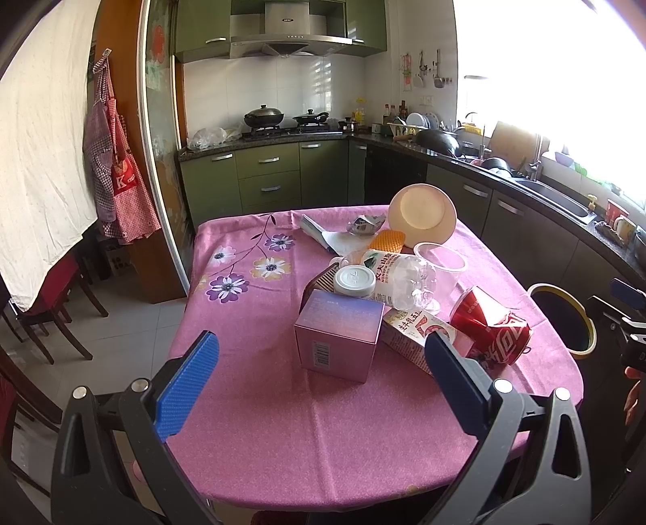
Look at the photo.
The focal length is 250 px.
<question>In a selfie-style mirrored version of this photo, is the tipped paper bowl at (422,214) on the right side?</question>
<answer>no</answer>
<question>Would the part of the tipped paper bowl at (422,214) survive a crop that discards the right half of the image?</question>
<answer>no</answer>
